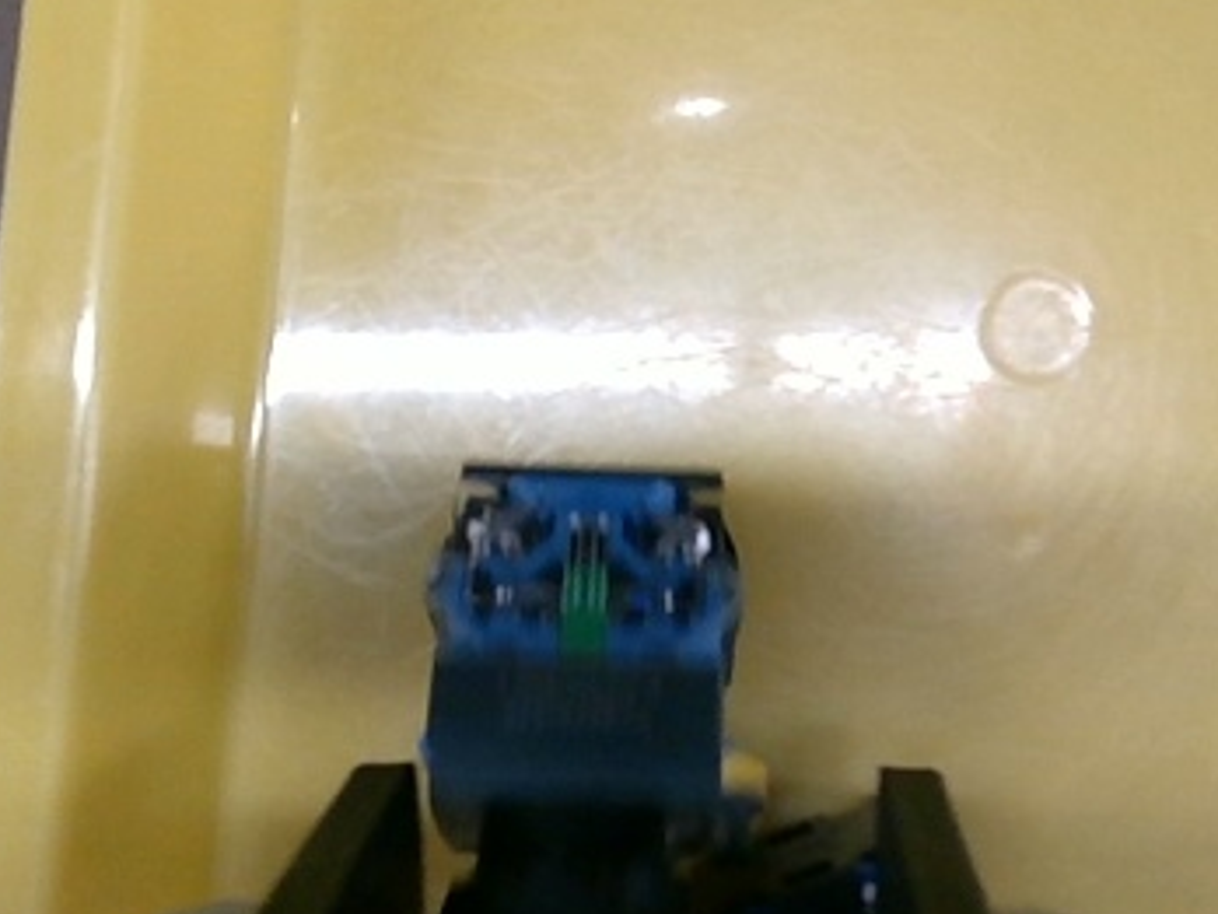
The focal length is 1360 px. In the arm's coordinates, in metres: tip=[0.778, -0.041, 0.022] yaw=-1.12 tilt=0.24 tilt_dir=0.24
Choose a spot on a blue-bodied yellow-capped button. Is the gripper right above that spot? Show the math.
Blue-bodied yellow-capped button: at (579, 646)
Spot straight below the gripper: (654, 845)
Error right in the image ≈ -0.007 m
Error up in the image ≈ 0.026 m
Image right, in the arm's axes = (cos(yaw), sin(yaw)) = (cos(-1.12), sin(-1.12)) = (0.436, -0.900)
Image up, in the arm's axes = (-sin(yaw), cos(yaw)) = (0.900, 0.436)
Move = error right × image right + error up × image up = -0.007 × (0.436, -0.900) + 0.026 × (0.900, 0.436) = (0.020, 0.018) m
Goal = tip + move = (0.778, -0.041) + (0.020, 0.018) = (0.798, -0.023) m
Distance to move = √(0.020² + 0.018²) = 0.027 m
Lined up (within 0.02 m)? 0.027 ≥ 0.02, so no
